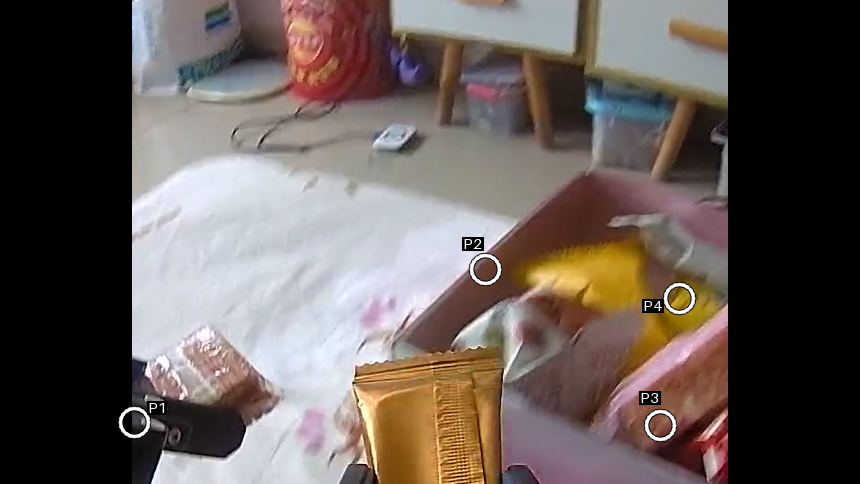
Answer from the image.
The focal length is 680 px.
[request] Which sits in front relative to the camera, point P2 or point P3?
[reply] Point P3.
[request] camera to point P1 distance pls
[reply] Around 15.1 cm.
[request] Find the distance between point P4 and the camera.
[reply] Around 30.0 cm.
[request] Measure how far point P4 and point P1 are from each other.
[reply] Around 24.2 cm.
